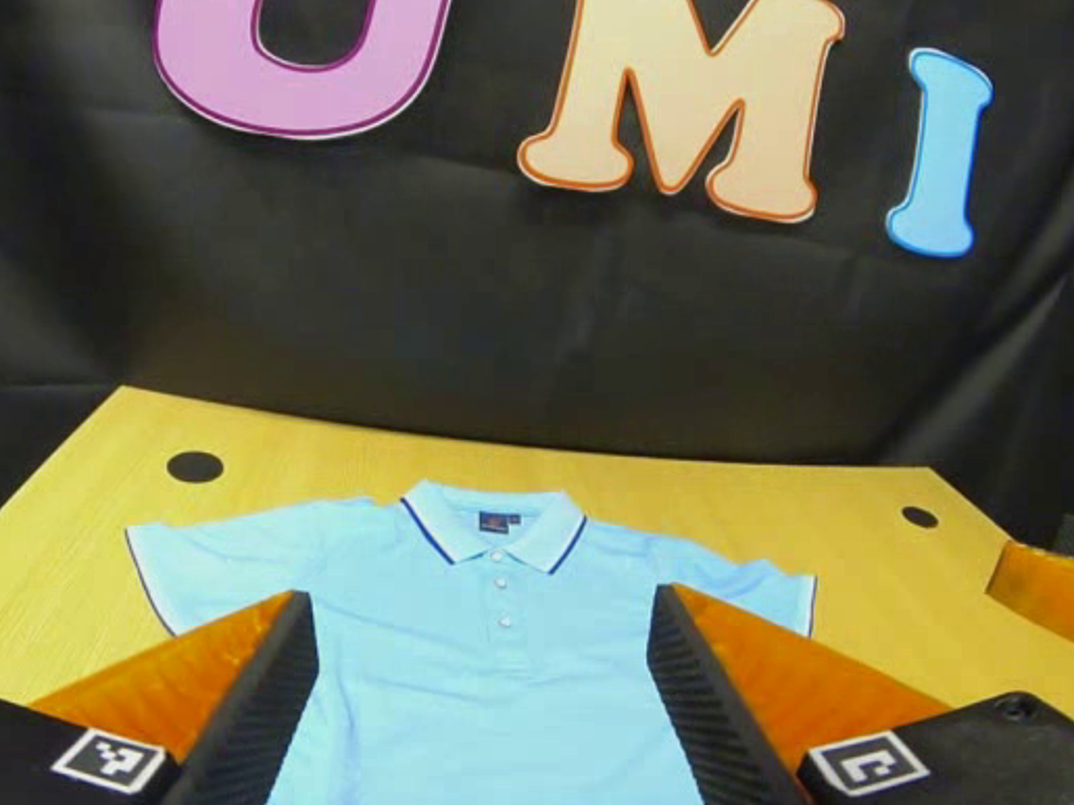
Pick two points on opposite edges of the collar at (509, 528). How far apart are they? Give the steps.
Physical span ≈ 13.8 cm
Edges: (416, 521), (580, 534)
Apparent span = sqrt((580 - 416)^2 + (534 - 521)^2) = 165 px
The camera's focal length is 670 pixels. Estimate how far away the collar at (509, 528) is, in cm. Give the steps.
Depth = focal length * physical span / apparent span = 670 * 13.8 / 165 = 56.0 cm
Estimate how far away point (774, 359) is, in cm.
68.7
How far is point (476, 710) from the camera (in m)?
0.351
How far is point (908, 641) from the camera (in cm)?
42.5
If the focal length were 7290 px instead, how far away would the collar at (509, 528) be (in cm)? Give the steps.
Depth = focal length * physical span / apparent span = 7290 * 13.8 / 165 = 609.7 cm
